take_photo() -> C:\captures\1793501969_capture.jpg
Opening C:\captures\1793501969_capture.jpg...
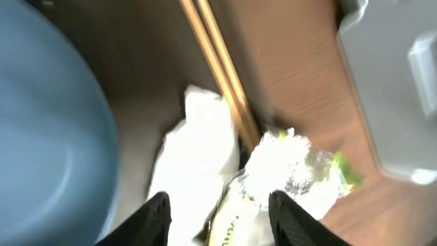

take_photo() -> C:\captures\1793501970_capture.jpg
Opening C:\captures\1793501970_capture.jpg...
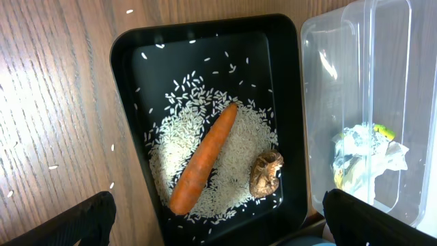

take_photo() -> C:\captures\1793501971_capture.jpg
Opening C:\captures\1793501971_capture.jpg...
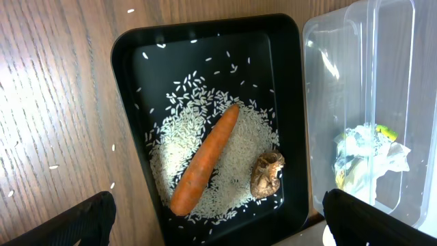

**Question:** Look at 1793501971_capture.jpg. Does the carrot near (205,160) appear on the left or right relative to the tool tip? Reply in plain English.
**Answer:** Easy: left.

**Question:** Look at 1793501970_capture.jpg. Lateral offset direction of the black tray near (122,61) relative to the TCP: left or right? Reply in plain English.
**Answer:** Left, as far as I can tell.

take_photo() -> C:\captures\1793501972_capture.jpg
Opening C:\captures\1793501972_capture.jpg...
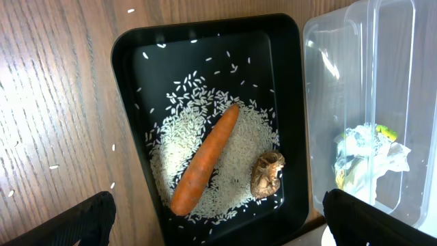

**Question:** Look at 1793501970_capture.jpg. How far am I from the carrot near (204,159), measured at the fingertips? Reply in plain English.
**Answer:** About 14.4 cm straight-line.

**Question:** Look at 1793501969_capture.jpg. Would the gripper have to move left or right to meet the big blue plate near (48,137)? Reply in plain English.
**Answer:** Left, as far as I can tell.

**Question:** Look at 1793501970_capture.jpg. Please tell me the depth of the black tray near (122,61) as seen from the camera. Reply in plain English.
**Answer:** 20.5 cm or so.

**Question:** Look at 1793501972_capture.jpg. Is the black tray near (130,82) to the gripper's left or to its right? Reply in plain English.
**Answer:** Left, I think.

